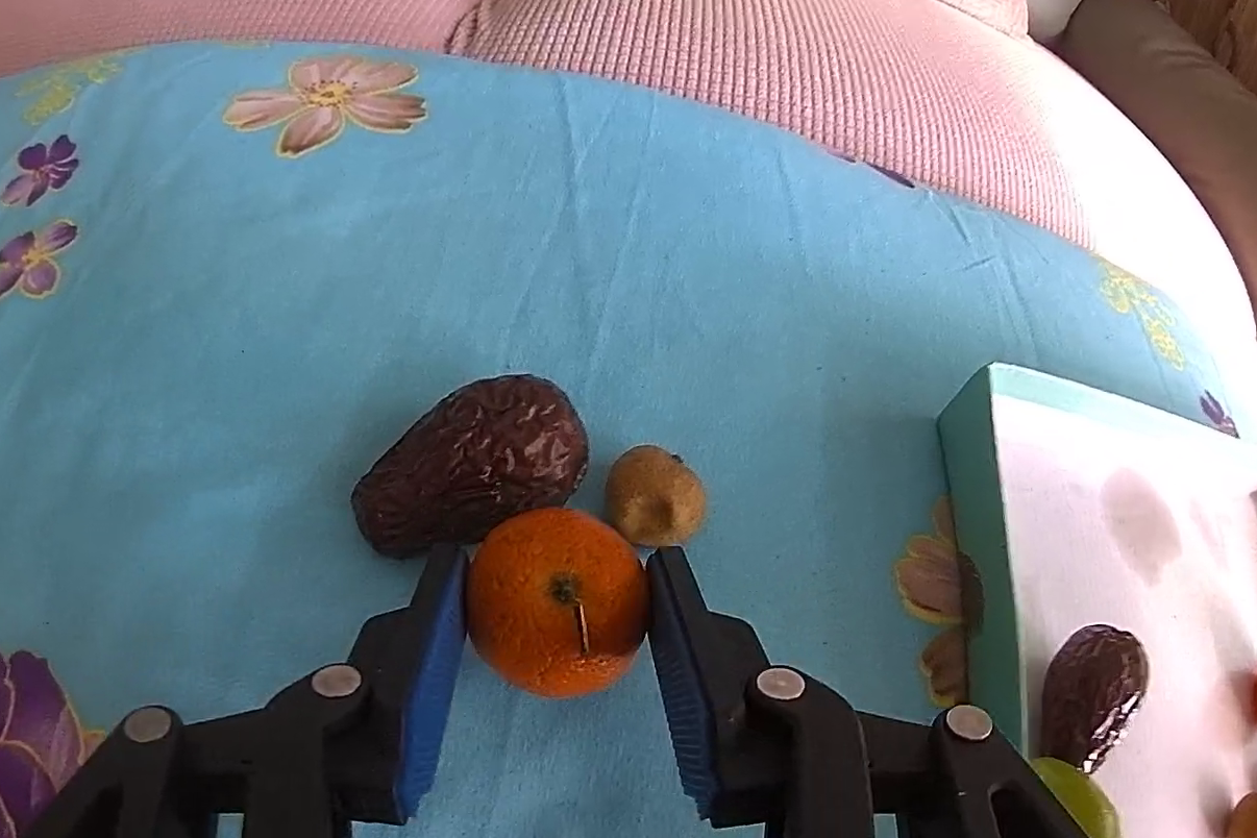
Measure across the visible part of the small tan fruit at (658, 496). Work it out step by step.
Actual span ≈ 2.3 cm
Edge pixels: (607, 496), (706, 496)
Span in the image = 706 − 607 = 99 px
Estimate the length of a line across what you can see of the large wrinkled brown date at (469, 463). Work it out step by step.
Actual span ≈ 5.5 cm
Edge pixels: (354, 514), (578, 416)
Span in the image = √((578 − 354)² + (514 − 416)²) = 244 px
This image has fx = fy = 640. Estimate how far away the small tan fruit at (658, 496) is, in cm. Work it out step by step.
Distance = focal length × actual span / span in the image = 640 × 2.3 / 99 = 14.9 cm
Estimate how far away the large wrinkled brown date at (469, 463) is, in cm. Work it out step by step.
Distance = focal length × actual span / span in the image = 640 × 5.5 / 244 = 14.4 cm
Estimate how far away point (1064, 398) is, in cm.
16.6
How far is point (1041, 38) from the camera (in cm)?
59.0
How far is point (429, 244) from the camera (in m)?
0.200
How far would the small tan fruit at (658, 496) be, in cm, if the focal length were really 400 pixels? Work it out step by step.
Distance = focal length × actual span / span in the image = 400 × 2.3 / 99 = 9.3 cm
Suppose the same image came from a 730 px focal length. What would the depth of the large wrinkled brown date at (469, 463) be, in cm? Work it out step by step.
Distance = focal length × actual span / span in the image = 730 × 5.5 / 244 = 16.5 cm
